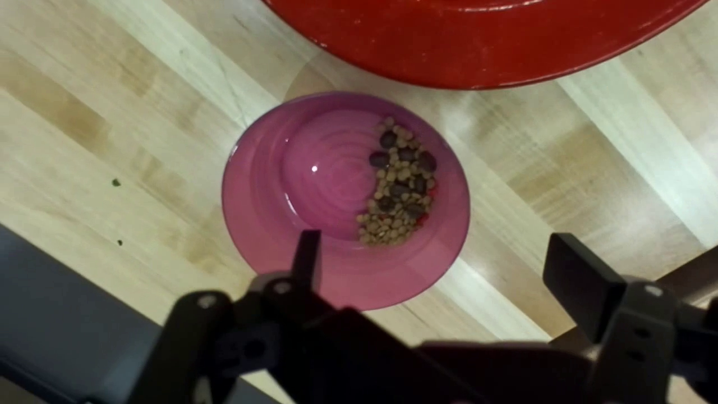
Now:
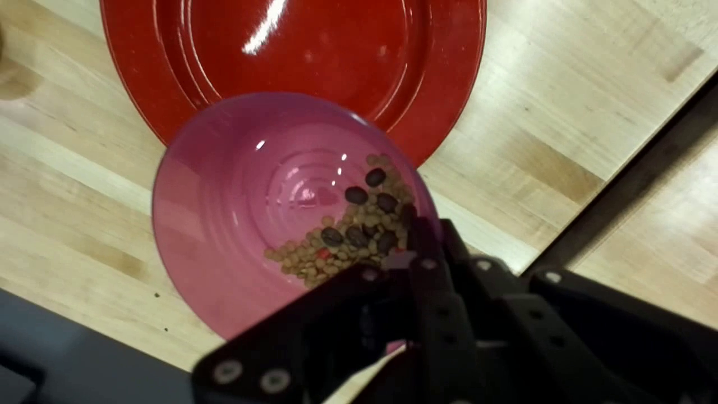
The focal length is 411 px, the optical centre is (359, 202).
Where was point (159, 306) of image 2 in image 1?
[116, 202]
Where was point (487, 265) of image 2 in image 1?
on the gripper
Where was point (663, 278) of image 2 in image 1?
out of view
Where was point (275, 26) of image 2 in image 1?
out of view
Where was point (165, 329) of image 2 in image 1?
[118, 241]
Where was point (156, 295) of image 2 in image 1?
[115, 183]
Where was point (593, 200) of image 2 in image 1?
out of view
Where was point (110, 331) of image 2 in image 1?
[26, 230]
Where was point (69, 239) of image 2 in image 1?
out of view
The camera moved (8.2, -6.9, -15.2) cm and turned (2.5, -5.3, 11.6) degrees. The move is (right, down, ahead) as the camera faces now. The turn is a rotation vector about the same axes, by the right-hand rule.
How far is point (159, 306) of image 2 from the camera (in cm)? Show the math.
Match in image 1: (116, 202)
Lens distortion: small
Corrected for the turn = (116, 202) rotated by (-2.5, 5.3, -11.6) degrees = (170, 262)
Shift in y = 262 - 306 = -44 px
Pixels from centre = 262 - 202 = 60 px
Depth = (focal length × move down - pixels from centre × move ahead) / shift = (411 × (-6.9) - 60 × (-15.2)) / (-44) = (-2835.9 - (-912)) / (-44) = -1923.9 / (-44) = 43.7 cm
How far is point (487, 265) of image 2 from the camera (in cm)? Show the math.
Match in image 1: it moves with the camera, so can't triangulate
Estimated depth ≈ 12.7 cm
